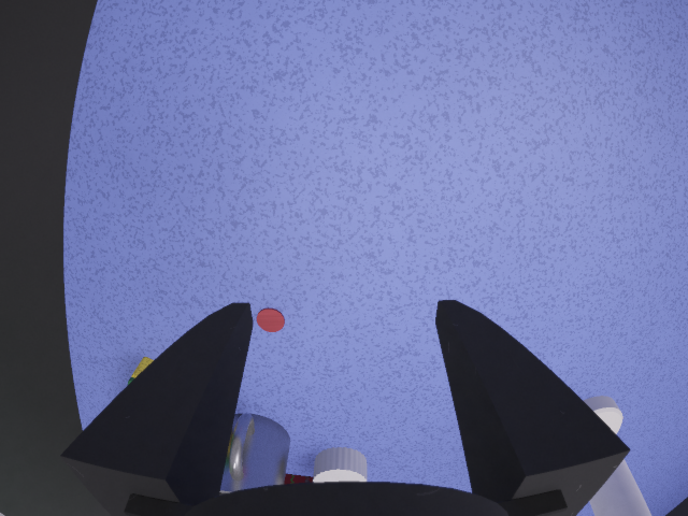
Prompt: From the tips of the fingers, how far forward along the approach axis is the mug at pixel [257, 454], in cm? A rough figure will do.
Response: That'd be 6 cm.

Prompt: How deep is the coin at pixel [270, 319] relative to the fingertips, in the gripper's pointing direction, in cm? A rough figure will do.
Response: Roughly 10 cm ahead of the tips.

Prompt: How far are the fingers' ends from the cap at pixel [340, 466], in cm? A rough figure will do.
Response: Around 24 cm, I'd say.

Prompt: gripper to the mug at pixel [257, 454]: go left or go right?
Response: Left, I think.

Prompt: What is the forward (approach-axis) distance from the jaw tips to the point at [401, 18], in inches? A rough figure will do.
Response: 4 in forward.

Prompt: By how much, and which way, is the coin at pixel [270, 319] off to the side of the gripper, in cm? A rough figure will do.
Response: I'd say 5 cm to the left.

